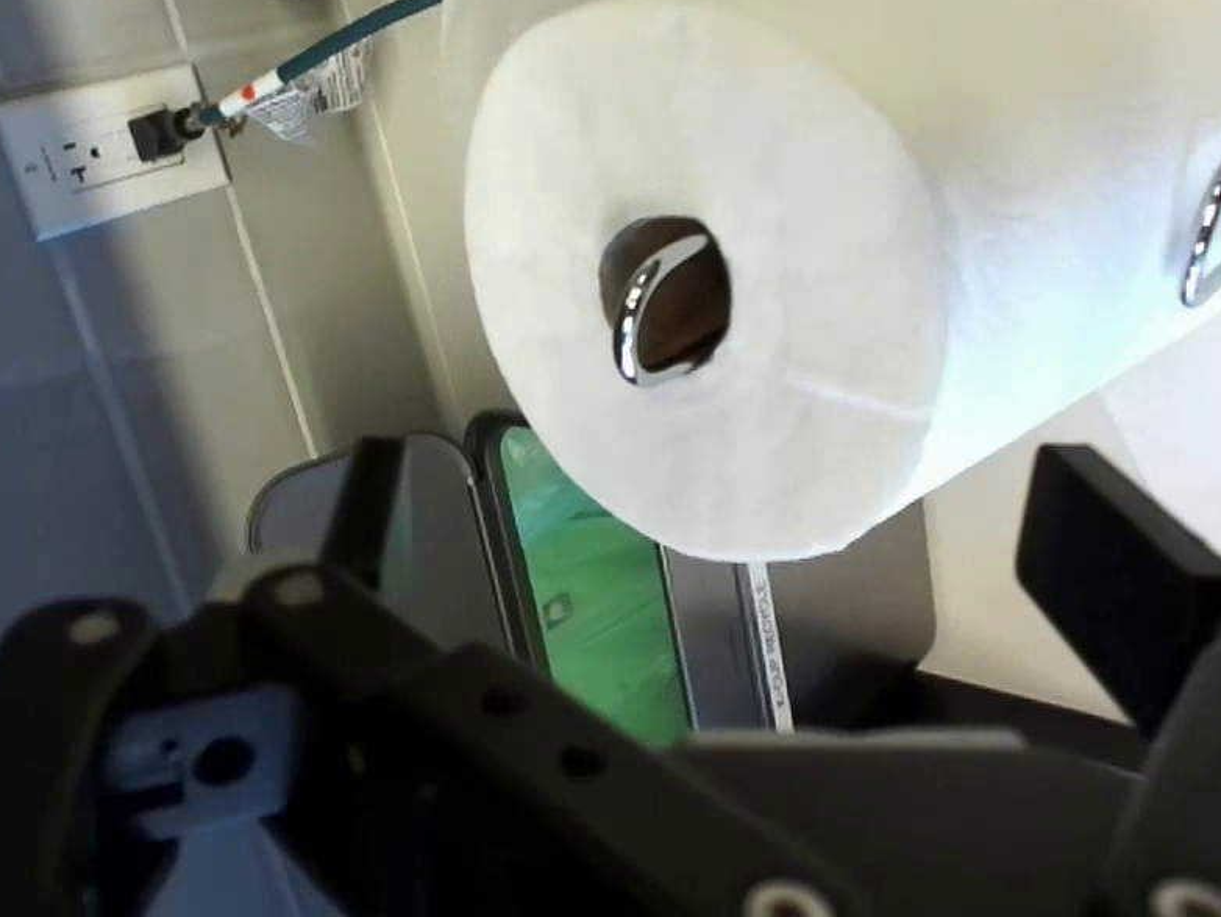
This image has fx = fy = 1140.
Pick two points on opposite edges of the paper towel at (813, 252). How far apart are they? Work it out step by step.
Actual size ≈ 19.4 cm
Opposite edges: (484, 320), (1213, 170)
Apparent size = √((1213 - 484)² + (320 - 170)²) = 744 px
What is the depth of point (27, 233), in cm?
58.1
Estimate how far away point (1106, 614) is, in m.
0.138
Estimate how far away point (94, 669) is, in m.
0.101
